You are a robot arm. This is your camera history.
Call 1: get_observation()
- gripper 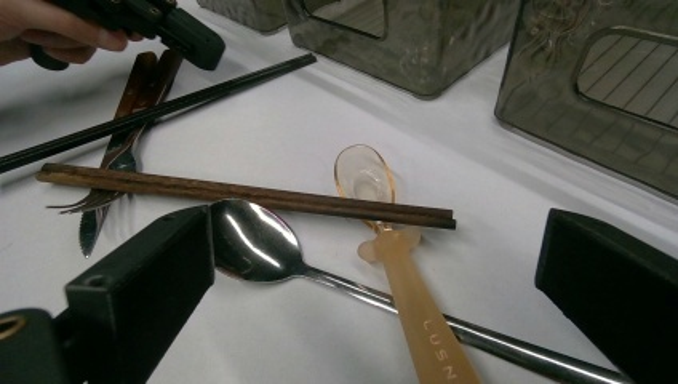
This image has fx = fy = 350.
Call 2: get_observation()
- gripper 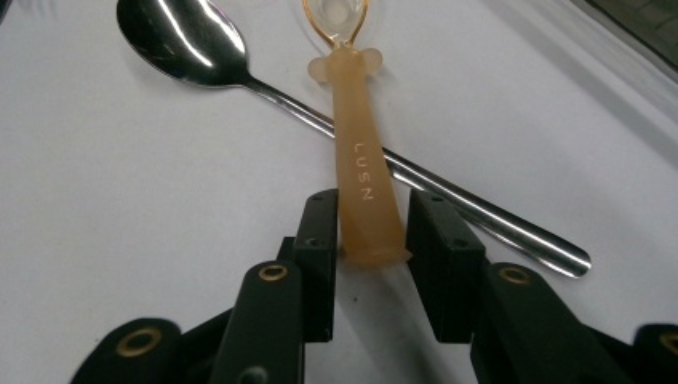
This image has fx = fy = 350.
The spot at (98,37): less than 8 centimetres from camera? No.
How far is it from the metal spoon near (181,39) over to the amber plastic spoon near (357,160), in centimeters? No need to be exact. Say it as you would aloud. Nine centimetres.
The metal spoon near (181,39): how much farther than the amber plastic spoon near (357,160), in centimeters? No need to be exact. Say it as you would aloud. Four centimetres.
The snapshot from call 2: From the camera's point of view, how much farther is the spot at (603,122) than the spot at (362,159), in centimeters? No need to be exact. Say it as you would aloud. Three centimetres.
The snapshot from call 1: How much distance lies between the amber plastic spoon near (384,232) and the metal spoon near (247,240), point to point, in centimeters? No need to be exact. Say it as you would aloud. Six centimetres.
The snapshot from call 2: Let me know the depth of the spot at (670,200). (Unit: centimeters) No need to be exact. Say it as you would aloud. Eleven centimetres.
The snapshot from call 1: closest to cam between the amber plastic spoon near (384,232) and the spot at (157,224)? The spot at (157,224).
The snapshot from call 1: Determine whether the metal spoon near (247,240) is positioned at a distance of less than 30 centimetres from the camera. Yes.
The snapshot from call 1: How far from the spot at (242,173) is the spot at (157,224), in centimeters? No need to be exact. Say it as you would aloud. Thirteen centimetres.
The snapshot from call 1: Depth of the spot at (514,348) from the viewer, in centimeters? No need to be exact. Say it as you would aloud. Twelve centimetres.
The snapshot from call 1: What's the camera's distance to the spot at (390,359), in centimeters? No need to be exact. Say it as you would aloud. Twelve centimetres.
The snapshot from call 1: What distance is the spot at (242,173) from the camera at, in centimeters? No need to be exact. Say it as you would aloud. Twenty centimetres.
